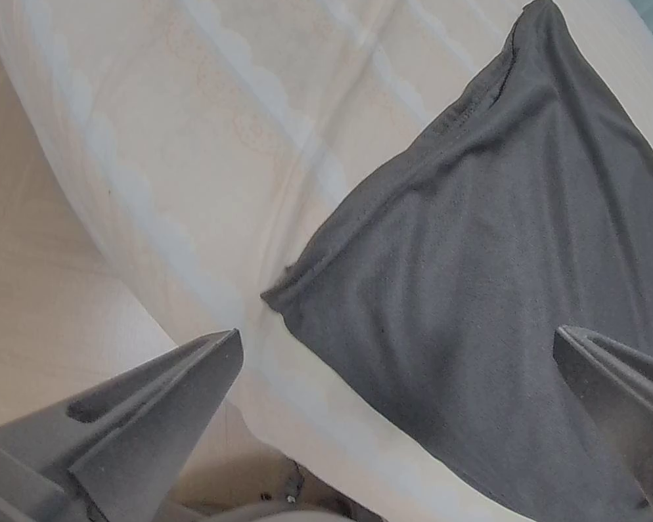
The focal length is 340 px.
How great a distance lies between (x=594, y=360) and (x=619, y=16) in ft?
2.983

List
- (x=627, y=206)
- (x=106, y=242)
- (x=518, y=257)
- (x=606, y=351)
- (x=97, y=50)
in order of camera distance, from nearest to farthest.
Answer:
1. (x=606, y=351)
2. (x=97, y=50)
3. (x=106, y=242)
4. (x=518, y=257)
5. (x=627, y=206)

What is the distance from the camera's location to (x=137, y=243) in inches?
5.63

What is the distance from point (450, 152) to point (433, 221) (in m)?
0.047

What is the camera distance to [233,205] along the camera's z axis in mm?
143

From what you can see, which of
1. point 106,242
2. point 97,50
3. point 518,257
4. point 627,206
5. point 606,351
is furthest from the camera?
point 627,206

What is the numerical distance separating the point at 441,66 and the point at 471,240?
4.87 inches

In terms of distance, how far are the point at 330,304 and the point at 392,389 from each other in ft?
0.149

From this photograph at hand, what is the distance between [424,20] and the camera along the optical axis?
0.654ft

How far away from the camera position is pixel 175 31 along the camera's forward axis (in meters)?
0.140

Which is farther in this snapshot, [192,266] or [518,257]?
[518,257]

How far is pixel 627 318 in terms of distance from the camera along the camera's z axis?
0.211 meters

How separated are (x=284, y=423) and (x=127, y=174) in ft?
0.414

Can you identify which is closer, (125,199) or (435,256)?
(125,199)

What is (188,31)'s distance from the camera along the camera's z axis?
0.466 feet

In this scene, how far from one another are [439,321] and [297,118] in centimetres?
11.9

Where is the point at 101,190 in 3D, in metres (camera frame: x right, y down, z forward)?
(-0.102, -0.026, 0.141)

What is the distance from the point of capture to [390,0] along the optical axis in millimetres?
190

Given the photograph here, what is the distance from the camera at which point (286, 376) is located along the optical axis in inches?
5.67

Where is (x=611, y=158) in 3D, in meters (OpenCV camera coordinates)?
(0.275, -0.086, 0.246)

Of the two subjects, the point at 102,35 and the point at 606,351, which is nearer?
the point at 606,351

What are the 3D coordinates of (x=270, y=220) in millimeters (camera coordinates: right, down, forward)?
(-24, -17, 147)

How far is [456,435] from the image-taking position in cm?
15.2
